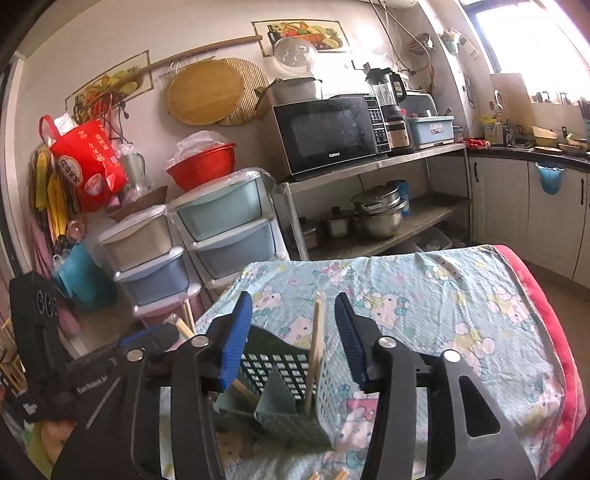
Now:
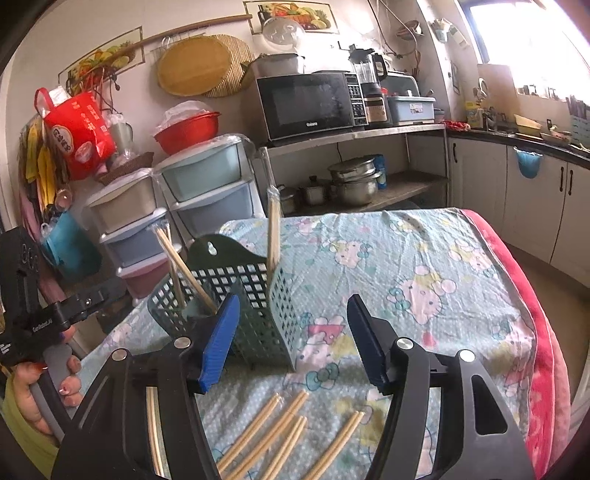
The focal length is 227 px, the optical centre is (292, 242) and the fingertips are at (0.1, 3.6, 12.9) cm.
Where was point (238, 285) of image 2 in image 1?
[274, 374]
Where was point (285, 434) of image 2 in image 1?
out of view
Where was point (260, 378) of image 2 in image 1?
[298, 457]
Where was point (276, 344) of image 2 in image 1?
[313, 425]
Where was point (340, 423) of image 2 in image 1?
out of view
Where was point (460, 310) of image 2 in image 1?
[499, 373]
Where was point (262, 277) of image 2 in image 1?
[301, 366]
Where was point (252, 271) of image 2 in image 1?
[290, 360]
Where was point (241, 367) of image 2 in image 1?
[276, 444]
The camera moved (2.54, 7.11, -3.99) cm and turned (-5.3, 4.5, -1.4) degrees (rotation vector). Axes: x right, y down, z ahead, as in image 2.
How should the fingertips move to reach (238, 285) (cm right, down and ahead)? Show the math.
Same point in image 1: (274, 374)
Lens distortion: too large to triangulate
Depth by eye: about 26.8 cm
Right of the camera: about -6.7 cm
Down from the camera: about 5.3 cm
From the fingertips = (right, down, depth) - fingertips = (-6.7, 5.3, 26.8) - (0.1, 3.6, 12.9) = (-6.8, 1.7, 13.9) cm
Would the fingertips close on that exact spot? no
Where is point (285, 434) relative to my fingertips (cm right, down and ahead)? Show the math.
Same point in image 1: out of view, so can't triangulate
Depth by eye: about 17.1 cm
Right of the camera: about -0.8 cm
Down from the camera: about 19.7 cm
From the fingertips = (right, down, depth) - fingertips = (-0.8, 19.7, 17.1) - (0.1, 3.6, 12.9) = (-0.9, 16.1, 4.2) cm
Would the fingertips close on that exact spot? no
